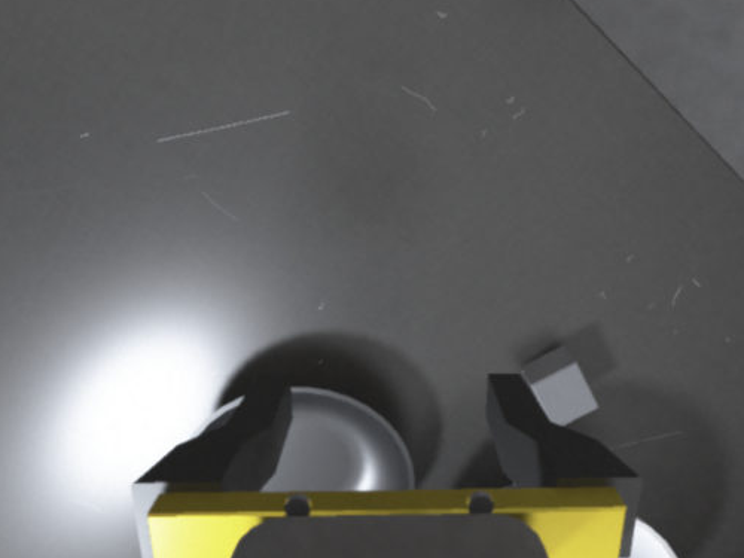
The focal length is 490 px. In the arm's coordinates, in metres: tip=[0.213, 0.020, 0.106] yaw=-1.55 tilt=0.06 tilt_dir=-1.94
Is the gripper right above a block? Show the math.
Block: at (560, 386)
Spot straight below the gripper: (376, 258)
Error right in the image ≈ 0.100 m
Error up in the image ≈ -0.069 m
Image right, in the arm's axes = (cos(yaw), sin(yaw)) = (cos(-1.55), sin(-1.55)) = (0.021, -1.000)
Image up, in the arm's axes = (-sin(yaw), cos(yaw)) = (1.000, 0.021)
Move = error right · image right + error up · image up = 0.100 · (0.021, -1.000) + (-0.069) · (1.000, 0.021) = (-0.067, -0.101) m
Target = tip + move = (0.213, 0.020) + (-0.067, -0.101) = (0.146, -0.081) m
Length of the move = √((-0.067)² + (-0.101)²) = 0.121 m
Lined up (within 0.02 m)? 0.121 ≥ 0.02, so no
